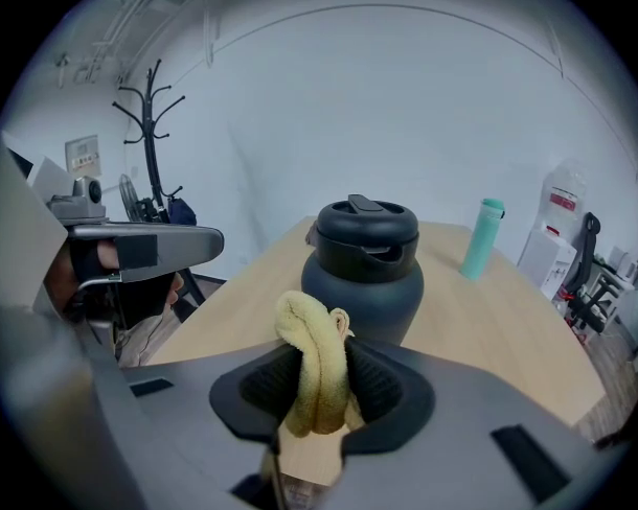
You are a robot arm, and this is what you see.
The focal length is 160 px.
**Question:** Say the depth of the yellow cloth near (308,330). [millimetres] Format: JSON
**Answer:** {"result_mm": 88}

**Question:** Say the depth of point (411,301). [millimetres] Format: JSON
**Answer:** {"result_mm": 117}

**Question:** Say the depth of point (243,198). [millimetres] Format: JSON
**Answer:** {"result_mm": 1097}

